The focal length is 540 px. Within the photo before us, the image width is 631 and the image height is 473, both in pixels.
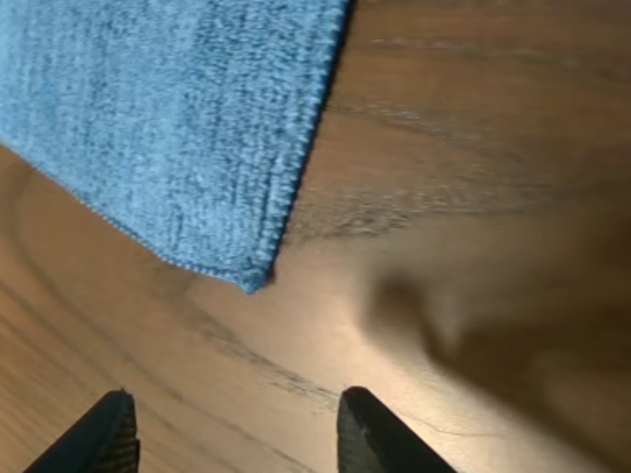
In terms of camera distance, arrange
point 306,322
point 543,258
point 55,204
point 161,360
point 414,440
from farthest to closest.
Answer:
point 55,204 → point 161,360 → point 306,322 → point 543,258 → point 414,440

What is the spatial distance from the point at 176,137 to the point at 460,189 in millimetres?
75

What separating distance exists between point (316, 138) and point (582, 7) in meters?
0.05

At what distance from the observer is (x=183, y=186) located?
0.14 meters

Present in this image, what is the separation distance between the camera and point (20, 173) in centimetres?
18.8

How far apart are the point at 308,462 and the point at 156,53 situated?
0.373ft

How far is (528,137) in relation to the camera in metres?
0.10

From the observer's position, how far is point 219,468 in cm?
14.8

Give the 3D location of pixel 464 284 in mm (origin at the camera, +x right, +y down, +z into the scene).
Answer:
(28, 9, 107)

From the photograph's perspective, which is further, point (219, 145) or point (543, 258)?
point (219, 145)

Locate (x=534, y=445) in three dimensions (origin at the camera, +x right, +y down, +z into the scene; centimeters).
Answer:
(3.9, 3.8, 10.4)

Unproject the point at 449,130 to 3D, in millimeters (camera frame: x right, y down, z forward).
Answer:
(25, -20, 105)

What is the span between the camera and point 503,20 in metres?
0.10

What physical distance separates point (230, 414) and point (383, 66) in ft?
0.32

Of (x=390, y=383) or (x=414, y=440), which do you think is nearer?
(x=414, y=440)

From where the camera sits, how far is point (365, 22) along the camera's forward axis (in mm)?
111

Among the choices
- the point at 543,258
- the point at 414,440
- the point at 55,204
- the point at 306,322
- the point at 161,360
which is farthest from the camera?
the point at 55,204

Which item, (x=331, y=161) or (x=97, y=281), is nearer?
(x=331, y=161)

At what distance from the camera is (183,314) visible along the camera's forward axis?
0.15 meters

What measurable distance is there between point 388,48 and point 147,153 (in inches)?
2.93

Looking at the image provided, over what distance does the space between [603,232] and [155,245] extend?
10.8cm

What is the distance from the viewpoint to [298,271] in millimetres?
127

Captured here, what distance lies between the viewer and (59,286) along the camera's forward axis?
181mm
